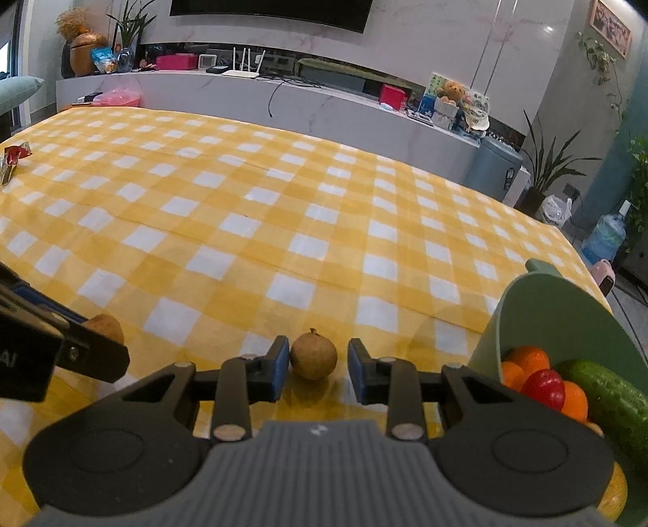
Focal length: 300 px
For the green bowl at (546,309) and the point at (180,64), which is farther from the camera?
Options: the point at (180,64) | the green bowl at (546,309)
the point at (180,64)
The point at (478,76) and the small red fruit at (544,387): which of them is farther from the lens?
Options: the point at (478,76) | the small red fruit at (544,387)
the point at (478,76)
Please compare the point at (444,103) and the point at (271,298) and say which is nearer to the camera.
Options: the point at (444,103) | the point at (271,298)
the point at (271,298)
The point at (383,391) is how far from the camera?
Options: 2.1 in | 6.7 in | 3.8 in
3.8 in
